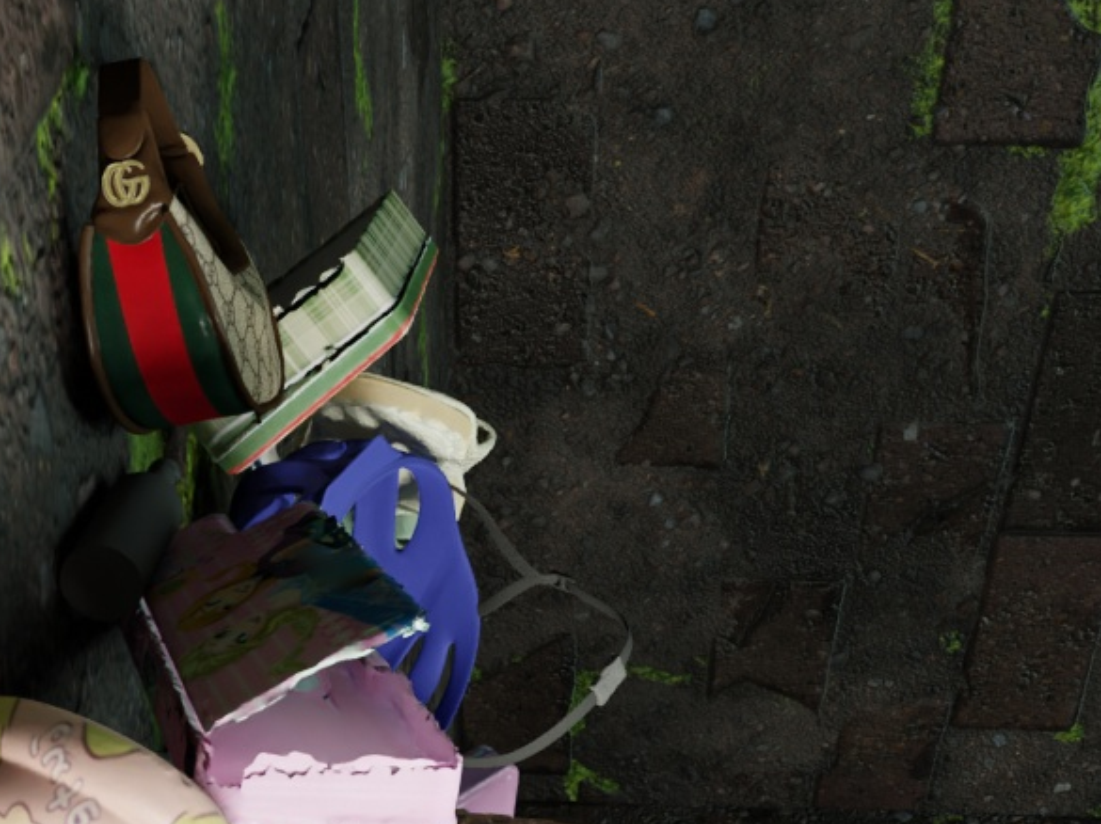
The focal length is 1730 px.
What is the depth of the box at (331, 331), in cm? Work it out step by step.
Edge pixels: (196, 439), (428, 234)
Actual size across the view ≈ 15.1 cm
Size in the image = √((428 - 196)² + (439 - 234)²) = 310 px
Depth = focal length × actual size / size in the image = 1730 × 15.1 / 310 = 84.3 cm
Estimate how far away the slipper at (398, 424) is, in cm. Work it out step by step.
Edge pixels: (337, 394), (479, 462)
Actual size across the view ≈ 8.7 cm
Size in the image = √((479 - 337)² + (462 - 394)²) = 157 px
Depth = focal length × actual size / size in the image = 1730 × 8.7 / 157 = 95.9 cm
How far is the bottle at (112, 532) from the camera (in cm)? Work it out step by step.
Edge pixels: (169, 459), (80, 616)
Actual size across the view ≈ 6.9 cm
Size in the image = √((169 - 80)² + (616 - 459)²) = 180 px
Depth = focal length × actual size / size in the image = 1730 × 6.9 / 180 = 66.3 cm
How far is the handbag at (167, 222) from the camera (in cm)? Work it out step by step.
Edge pixels: (120, 60), (198, 424)
Actual size across the view ≈ 14.4 cm
Size in the image = √((198 - 120)² + (424 - 60)²) = 372 px
Depth = focal length × actual size / size in the image = 1730 × 14.4 / 372 = 67.0 cm
